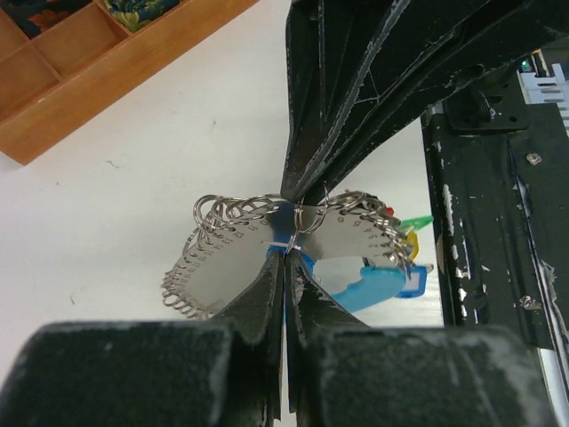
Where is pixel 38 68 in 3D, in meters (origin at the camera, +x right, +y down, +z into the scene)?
(-0.280, -0.160, 0.382)

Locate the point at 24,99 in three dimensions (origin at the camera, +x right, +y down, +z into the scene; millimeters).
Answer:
(-300, -128, 387)

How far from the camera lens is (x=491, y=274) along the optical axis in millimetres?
266

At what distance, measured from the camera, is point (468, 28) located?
9.2cm

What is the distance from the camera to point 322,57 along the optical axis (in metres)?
0.119

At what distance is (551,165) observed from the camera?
294mm

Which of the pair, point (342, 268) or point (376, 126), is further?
point (342, 268)

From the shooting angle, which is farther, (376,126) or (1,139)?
(1,139)

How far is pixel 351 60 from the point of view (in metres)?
0.114

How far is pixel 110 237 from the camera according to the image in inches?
12.45

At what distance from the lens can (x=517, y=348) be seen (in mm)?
32

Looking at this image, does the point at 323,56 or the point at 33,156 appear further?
the point at 33,156

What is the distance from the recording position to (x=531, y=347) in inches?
9.57

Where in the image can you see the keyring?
(233, 267)

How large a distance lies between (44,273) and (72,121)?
0.162 meters

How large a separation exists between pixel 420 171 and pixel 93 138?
0.334m

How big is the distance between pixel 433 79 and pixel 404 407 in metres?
0.100

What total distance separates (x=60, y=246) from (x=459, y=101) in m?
0.396
